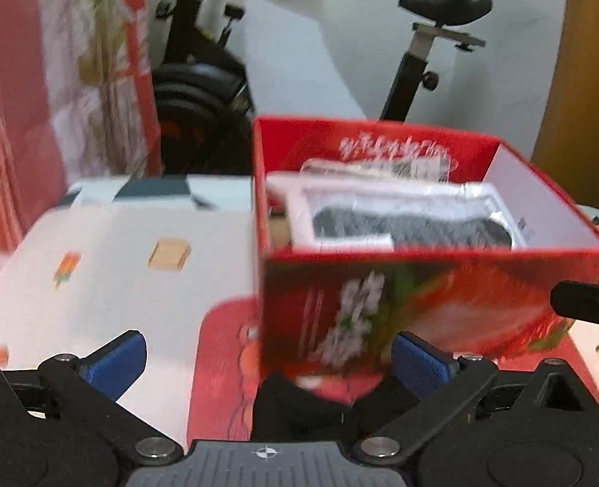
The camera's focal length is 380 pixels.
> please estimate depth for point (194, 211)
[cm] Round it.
46 cm or so.
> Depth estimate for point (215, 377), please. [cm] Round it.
It's roughly 28 cm from the lens.
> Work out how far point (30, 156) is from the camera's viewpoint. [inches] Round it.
About 15 in from the camera.
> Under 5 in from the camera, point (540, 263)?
nope
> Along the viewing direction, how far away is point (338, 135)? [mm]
It's 401 mm away.
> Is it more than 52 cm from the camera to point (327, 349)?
nope
